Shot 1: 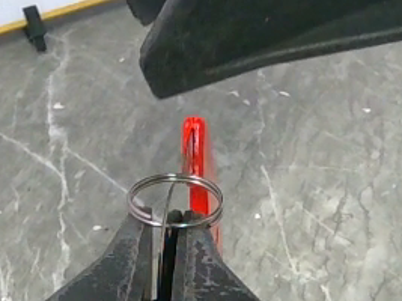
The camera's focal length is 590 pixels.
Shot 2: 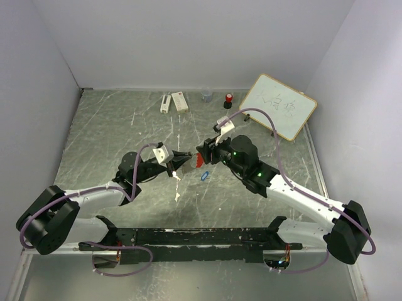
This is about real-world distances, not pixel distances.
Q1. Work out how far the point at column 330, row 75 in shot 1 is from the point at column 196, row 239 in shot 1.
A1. ~39.5 centimeters

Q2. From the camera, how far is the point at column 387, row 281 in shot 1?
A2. Close to 34.9 centimeters.

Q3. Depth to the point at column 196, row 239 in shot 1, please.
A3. Somewhere near 12.1 centimeters.

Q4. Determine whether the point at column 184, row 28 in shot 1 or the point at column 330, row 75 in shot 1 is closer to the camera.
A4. Pretty sure it's the point at column 184, row 28 in shot 1.

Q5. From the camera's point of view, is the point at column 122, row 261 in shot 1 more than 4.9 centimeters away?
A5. Yes

